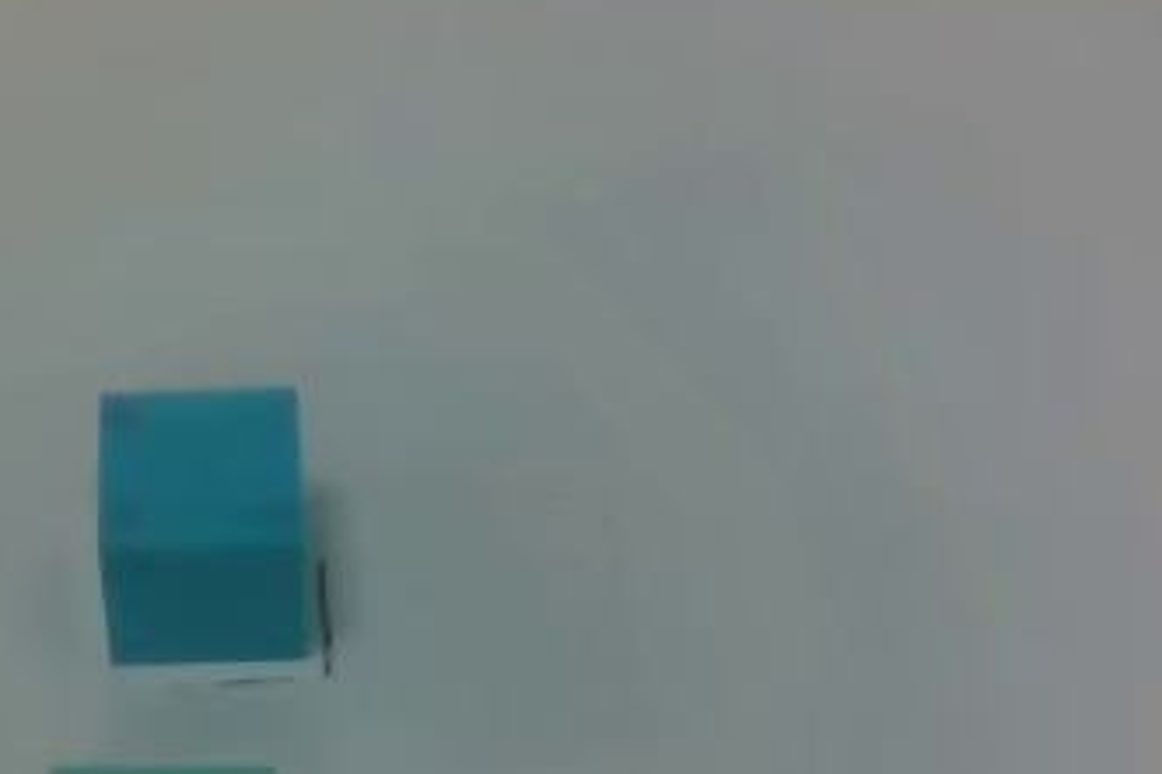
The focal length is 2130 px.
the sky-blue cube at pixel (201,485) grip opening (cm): 4
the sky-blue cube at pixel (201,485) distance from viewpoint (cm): 42
